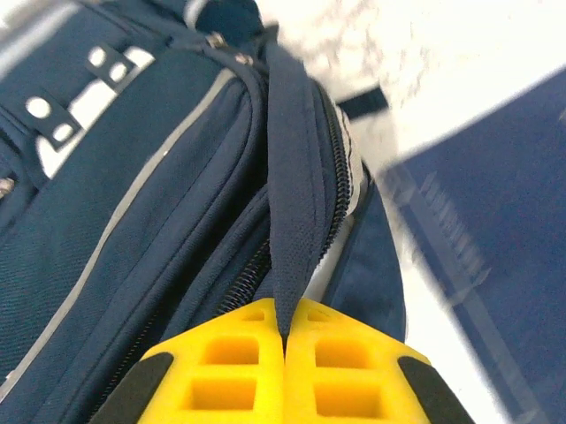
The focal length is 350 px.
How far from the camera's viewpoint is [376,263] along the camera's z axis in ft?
0.830

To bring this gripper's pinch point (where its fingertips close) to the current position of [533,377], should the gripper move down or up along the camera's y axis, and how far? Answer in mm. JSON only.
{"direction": "down", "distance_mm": 96}

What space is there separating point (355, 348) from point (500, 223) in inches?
10.87

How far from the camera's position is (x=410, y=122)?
0.328 metres

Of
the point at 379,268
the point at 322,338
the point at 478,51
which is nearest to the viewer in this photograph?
the point at 322,338

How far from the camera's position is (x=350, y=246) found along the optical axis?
24.5 centimetres

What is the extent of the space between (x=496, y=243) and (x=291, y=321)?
27.4cm

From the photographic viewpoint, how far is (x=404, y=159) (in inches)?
12.46

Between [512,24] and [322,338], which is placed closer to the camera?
[322,338]

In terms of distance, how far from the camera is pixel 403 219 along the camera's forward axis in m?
0.301

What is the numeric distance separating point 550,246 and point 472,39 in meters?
0.217

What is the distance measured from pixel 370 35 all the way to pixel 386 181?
0.163 metres

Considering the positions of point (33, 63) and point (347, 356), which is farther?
point (33, 63)

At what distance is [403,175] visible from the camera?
12.28 inches

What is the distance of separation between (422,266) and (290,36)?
0.266 metres

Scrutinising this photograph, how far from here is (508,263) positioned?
0.280 metres

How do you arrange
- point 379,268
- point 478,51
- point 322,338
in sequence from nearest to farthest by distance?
point 322,338 < point 379,268 < point 478,51

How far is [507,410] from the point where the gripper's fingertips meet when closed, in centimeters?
26.1

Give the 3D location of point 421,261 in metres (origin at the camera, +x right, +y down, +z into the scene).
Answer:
(0.118, 0.043, 0.291)

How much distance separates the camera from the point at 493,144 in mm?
311

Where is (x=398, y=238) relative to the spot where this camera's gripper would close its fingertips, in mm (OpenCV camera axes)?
(100, -6, 203)

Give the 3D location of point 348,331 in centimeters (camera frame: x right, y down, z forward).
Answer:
(1.4, 2.6, 7.3)

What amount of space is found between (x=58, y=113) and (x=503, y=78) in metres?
0.408

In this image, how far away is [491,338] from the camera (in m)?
0.269

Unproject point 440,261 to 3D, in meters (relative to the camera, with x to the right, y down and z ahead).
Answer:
(0.133, 0.042, 0.288)

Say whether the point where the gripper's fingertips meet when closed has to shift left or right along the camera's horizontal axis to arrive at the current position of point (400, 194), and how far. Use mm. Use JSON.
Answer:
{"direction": "right", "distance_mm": 104}
